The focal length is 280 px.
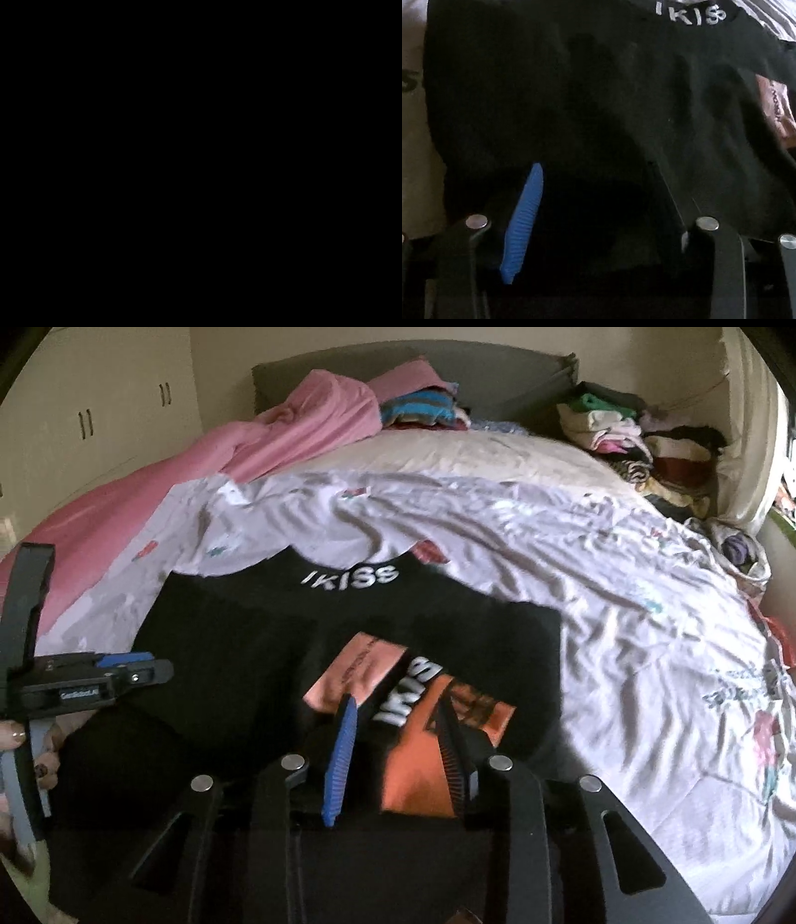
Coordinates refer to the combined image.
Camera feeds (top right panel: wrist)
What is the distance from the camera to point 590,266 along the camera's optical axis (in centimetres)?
12.0

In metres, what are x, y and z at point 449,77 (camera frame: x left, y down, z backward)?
(0.075, -0.038, -0.124)

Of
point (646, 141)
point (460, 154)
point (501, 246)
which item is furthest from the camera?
point (646, 141)

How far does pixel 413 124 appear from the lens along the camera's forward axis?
0.133 meters

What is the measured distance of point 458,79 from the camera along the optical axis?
12.4cm

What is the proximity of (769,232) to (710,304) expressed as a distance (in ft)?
0.407

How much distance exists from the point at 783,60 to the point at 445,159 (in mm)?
311

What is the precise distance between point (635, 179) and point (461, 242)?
0.274ft

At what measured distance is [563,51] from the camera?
0.508ft

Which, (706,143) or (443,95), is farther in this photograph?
(706,143)

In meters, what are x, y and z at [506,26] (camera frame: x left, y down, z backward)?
(0.052, -0.073, -0.139)

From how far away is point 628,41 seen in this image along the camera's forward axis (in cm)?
18.3

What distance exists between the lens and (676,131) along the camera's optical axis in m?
0.157

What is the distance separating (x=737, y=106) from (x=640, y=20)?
97mm

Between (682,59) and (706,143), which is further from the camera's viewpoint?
(682,59)

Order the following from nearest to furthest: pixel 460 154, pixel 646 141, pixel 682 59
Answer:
pixel 460 154 < pixel 646 141 < pixel 682 59

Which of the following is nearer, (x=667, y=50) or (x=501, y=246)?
(x=501, y=246)

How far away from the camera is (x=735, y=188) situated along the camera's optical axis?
0.503 feet

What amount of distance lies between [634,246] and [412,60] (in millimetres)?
167

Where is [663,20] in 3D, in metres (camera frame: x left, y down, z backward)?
(-0.054, -0.111, -0.206)

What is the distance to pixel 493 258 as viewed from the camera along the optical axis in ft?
0.228

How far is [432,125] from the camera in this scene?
121 mm

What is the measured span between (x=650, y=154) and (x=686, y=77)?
7.3 cm
